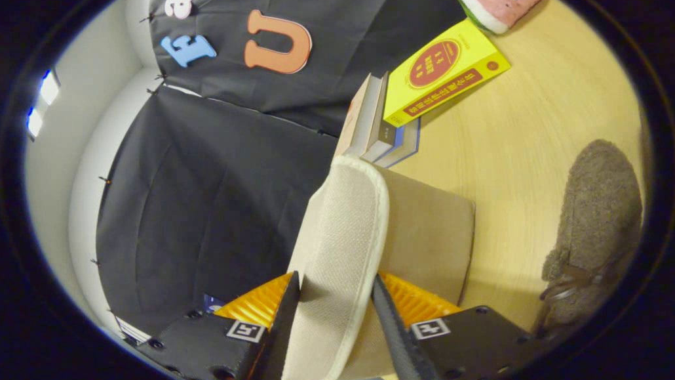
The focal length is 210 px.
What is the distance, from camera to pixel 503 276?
139 millimetres

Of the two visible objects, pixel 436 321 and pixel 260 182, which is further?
pixel 260 182

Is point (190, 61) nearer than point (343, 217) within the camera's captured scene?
No

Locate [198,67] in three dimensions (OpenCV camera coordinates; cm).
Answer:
(-81.7, -79.1, 81.3)

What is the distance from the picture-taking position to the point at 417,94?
319 mm

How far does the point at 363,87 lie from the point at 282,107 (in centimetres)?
59.6

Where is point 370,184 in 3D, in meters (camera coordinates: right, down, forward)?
(0.022, -0.004, 0.139)

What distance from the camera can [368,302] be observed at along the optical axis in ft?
0.375

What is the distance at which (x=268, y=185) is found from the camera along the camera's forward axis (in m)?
1.054

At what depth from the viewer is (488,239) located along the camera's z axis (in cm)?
18.0

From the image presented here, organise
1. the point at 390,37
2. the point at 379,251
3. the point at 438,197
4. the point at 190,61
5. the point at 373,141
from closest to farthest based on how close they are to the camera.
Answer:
the point at 379,251 → the point at 438,197 → the point at 373,141 → the point at 390,37 → the point at 190,61

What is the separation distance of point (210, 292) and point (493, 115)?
1.320 m

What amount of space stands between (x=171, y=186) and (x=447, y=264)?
4.238 ft

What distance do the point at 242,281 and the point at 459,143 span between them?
3.744ft

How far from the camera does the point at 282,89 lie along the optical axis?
2.856ft

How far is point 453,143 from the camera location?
0.289m

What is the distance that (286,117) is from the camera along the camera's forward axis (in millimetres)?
1065
